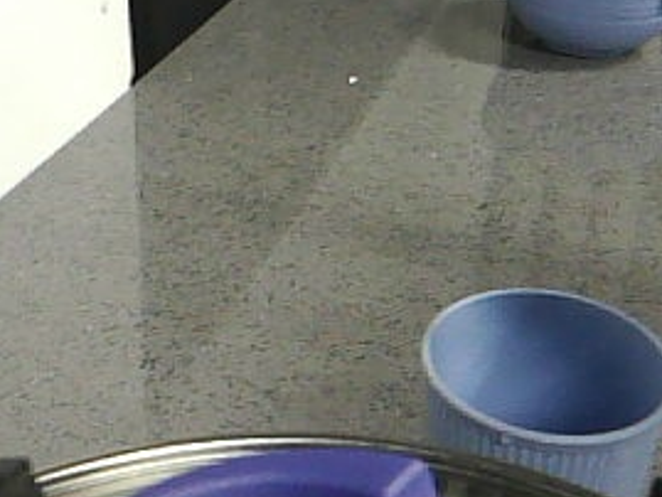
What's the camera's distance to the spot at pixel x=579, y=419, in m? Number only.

0.430

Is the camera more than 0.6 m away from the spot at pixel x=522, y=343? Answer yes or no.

No.

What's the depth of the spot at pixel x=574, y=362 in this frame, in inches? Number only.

17.1

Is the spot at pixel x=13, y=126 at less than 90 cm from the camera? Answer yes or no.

Yes.

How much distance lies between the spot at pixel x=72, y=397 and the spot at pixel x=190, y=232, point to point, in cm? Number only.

14.5

